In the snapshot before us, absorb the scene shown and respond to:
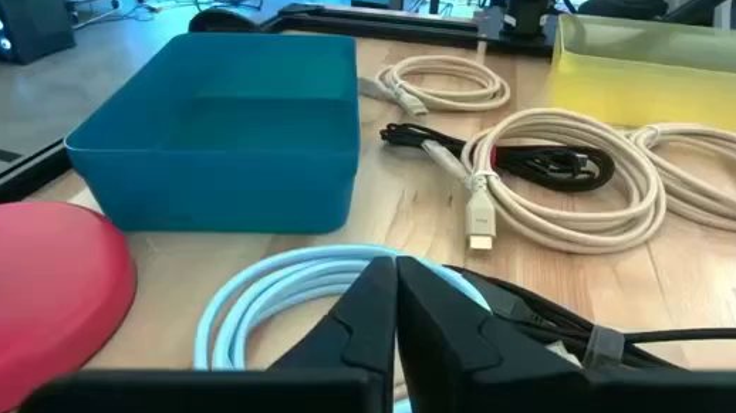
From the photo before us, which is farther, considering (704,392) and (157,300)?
(157,300)

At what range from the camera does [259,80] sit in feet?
1.633

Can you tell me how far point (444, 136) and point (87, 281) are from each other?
291mm

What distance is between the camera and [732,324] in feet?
0.892

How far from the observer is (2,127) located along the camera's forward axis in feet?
7.545

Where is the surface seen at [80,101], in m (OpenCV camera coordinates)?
(-1.662, -0.608, 2.580)

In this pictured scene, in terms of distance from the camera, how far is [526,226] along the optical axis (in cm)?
32.0

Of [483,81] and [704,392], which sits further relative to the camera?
[483,81]

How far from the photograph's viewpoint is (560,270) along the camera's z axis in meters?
0.302

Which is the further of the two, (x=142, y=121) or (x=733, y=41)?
(x=733, y=41)

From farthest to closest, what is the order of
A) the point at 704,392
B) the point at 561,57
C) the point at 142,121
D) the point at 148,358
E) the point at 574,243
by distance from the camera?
the point at 561,57 → the point at 142,121 → the point at 574,243 → the point at 148,358 → the point at 704,392

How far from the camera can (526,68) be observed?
0.616 metres

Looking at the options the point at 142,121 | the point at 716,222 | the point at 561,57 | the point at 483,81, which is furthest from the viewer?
the point at 483,81

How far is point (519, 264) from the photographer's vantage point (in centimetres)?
30.6

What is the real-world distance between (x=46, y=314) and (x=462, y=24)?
0.678m

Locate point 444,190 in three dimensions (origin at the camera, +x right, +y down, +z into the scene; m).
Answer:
(0.061, -0.013, 0.371)

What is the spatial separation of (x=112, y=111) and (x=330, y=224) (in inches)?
7.47

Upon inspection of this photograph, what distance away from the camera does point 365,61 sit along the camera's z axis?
0.620m

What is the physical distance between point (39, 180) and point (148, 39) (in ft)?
12.281

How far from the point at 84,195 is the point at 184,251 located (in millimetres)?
116

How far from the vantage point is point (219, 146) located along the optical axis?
0.411 m

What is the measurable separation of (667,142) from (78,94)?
3043mm

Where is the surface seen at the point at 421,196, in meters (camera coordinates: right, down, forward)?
(0.042, -0.008, 0.364)
